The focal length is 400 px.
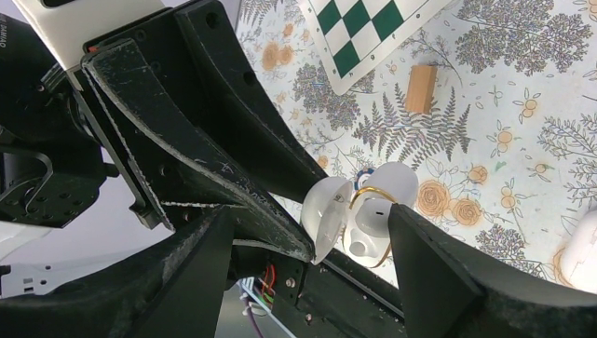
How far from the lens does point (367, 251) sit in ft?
0.603

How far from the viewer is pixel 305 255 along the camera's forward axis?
177 mm

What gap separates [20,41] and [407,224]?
220mm

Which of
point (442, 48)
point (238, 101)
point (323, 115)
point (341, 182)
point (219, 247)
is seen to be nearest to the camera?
point (219, 247)

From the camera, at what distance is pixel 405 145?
0.457 meters

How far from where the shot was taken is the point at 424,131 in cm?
43.8

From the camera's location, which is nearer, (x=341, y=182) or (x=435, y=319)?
(x=435, y=319)

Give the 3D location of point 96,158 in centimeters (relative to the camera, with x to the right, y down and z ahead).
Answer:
(-14.0, -0.7, 28.4)

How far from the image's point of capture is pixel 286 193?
0.690 ft

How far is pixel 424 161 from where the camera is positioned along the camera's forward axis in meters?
0.438

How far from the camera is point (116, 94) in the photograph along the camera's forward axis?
0.162m

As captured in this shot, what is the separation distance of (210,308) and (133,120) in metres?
0.087

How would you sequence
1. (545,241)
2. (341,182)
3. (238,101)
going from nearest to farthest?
(341,182), (238,101), (545,241)

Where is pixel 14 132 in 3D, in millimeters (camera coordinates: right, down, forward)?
(-161, -21, 232)

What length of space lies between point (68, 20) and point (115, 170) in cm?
14.4

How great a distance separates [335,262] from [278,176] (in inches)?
14.01

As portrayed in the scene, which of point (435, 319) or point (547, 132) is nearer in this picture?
point (435, 319)

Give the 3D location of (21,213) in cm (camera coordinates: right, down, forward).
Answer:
(-19.3, 3.1, 28.6)

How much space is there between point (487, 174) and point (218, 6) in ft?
1.003

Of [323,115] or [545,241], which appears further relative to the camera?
[323,115]

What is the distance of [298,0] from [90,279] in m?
0.591

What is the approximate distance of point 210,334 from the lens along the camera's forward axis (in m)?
0.119

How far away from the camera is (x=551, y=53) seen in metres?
0.343
